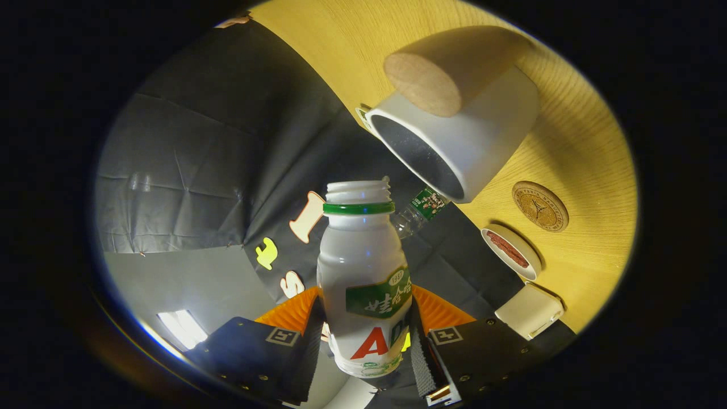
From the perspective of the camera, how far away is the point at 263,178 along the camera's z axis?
907mm

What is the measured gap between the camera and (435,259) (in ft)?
2.292

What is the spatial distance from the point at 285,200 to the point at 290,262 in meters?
0.426

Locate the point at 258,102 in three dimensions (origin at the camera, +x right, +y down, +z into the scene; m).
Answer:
(-0.459, -0.525, 0.546)

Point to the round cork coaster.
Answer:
[540, 206]

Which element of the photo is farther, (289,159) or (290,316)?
(289,159)

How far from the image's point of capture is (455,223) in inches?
26.66

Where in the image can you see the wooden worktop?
[591, 170]

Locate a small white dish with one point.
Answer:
(511, 250)

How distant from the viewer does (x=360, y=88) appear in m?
0.308

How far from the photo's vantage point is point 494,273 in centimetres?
59.4

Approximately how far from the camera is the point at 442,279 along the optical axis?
0.683m

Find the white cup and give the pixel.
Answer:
(460,148)

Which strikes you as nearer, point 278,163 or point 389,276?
point 389,276

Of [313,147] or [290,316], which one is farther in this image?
[313,147]

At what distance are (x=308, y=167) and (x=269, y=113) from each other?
406 mm

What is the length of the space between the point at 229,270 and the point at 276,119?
1.201 meters

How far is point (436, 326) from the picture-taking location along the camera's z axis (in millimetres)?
73

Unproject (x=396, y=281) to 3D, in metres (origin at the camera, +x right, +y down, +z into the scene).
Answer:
(0.014, 0.041, 0.089)

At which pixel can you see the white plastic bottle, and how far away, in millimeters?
[363,272], 85 millimeters

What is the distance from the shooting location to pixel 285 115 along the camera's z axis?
2.257 feet

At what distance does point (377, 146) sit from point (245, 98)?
0.664m
